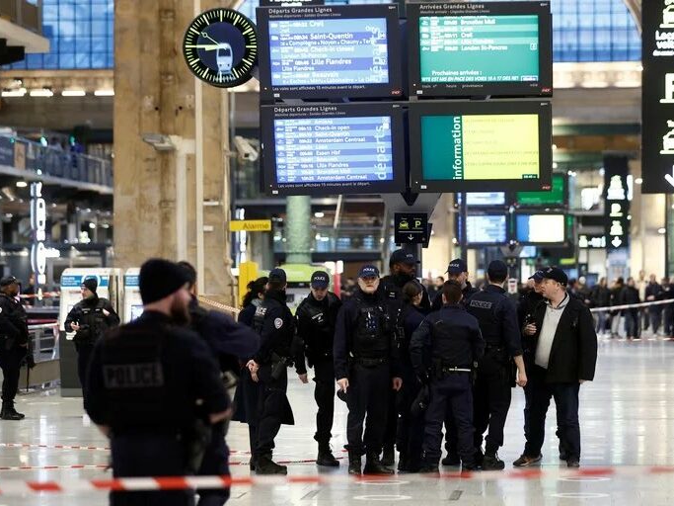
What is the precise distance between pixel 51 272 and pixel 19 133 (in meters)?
15.6

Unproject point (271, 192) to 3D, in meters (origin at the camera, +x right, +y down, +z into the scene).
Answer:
(-0.66, -0.61, 16.15)

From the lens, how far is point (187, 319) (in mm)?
7013

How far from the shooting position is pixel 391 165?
15942 millimetres

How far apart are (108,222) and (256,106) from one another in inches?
990

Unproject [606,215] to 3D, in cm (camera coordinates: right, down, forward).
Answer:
(1001, -137, 5946)

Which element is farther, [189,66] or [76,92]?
[76,92]

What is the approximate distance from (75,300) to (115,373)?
16.0 metres

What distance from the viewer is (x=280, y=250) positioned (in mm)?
64955

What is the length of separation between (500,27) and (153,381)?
404 inches

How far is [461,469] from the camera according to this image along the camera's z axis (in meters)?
13.5

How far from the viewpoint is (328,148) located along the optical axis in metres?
15.9

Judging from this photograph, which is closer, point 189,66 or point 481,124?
point 481,124

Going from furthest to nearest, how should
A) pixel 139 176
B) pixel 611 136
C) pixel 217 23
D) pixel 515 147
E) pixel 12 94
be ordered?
pixel 611 136 → pixel 12 94 → pixel 139 176 → pixel 217 23 → pixel 515 147

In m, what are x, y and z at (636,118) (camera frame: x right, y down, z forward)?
(9.17, -4.12, 48.91)

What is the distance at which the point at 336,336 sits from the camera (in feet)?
42.5

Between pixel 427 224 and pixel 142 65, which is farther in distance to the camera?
pixel 142 65

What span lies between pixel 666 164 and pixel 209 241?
716 centimetres

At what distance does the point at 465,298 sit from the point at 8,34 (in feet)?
38.0

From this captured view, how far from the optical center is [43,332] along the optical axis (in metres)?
30.0

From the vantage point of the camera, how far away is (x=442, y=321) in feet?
42.3

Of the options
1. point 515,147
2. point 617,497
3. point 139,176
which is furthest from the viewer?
point 139,176

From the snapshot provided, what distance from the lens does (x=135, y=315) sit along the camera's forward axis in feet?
70.8
